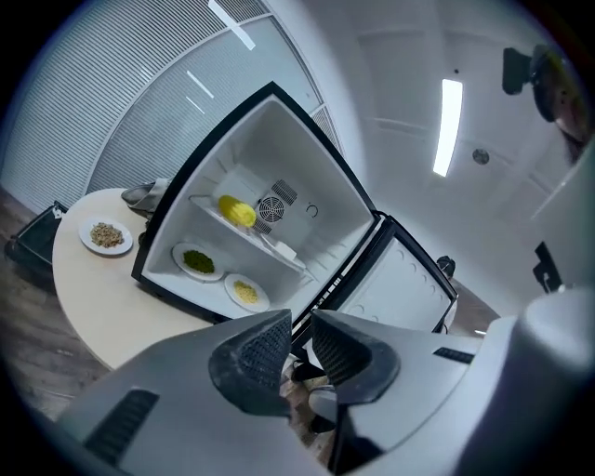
> What's the depth of pixel 311,208 in this frame?
Options: 19.5 in | 12.9 in
19.5 in
> please estimate depth for pixel 337,263
Options: 8.5 in | 14.1 in
14.1 in
> Let me know the depth of pixel 193,316.
Options: 9.8 in | 15.6 in
9.8 in
> Kindly provide the distance between pixel 193,316 and pixel 337,263.
Options: 8.9 in | 5.5 in | 14.6 in
14.6 in
> Checking: how far is pixel 294,237 from pixel 402,183?
Options: 122.4 in | 27.5 in | 58.0 in | 258.1 in
122.4 in
> From where this photo was taken, how far away is pixel 294,237?
Options: 6.4 in | 13.5 in | 19.8 in | 9.3 in
19.8 in
> How far is it from pixel 307,314 over to pixel 353,214?
Options: 5.5 in | 12.1 in
12.1 in
> What's the z-distance of pixel 402,183 from the camera?
Options: 186.9 in | 48.8 in | 95.5 in
95.5 in
